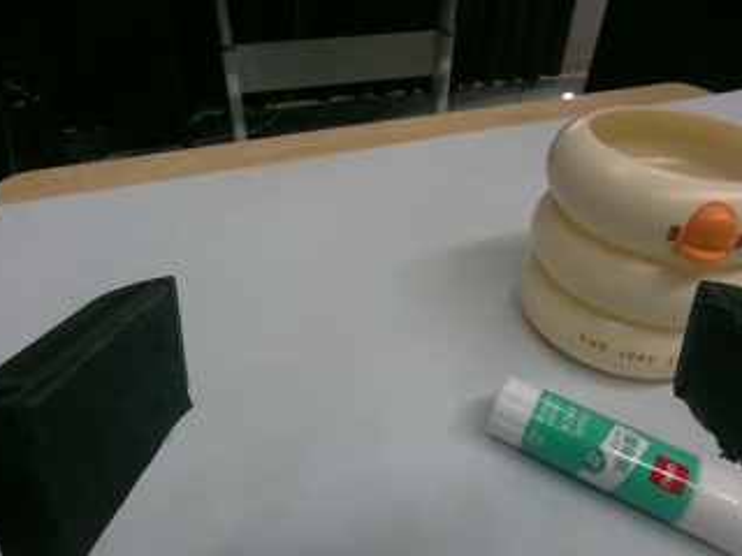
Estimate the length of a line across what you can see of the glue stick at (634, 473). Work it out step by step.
Physical span ≈ 2.5 cm
Edge pixels: (622, 499), (652, 436)
Apparent span = √((652 - 622)² + (499 - 436)²) = 70 px
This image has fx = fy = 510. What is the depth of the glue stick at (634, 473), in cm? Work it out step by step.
Depth = focal length · physical span / apparent span = 510 · 2.5 / 70 = 18.2 cm
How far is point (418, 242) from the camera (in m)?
0.317
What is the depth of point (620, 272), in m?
0.203
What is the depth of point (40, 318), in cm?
25.3
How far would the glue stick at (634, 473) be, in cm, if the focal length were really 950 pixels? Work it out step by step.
Depth = focal length · physical span / apparent span = 950 · 2.5 / 70 = 33.9 cm
